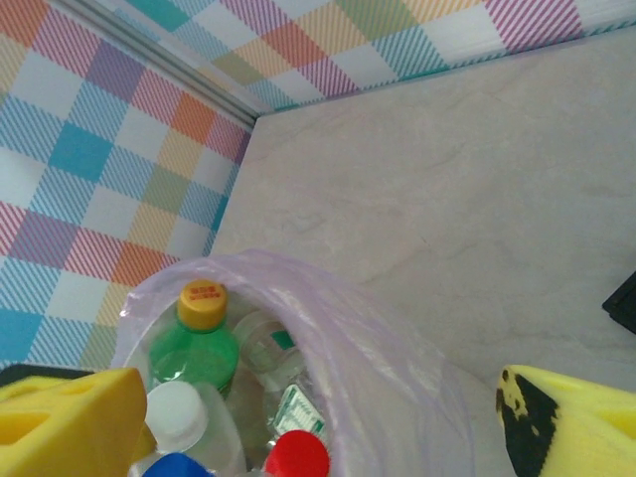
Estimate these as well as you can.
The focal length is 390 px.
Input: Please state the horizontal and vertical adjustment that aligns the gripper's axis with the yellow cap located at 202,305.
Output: Left: 70 mm and down: 69 mm.
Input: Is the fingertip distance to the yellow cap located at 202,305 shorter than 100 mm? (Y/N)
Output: N.
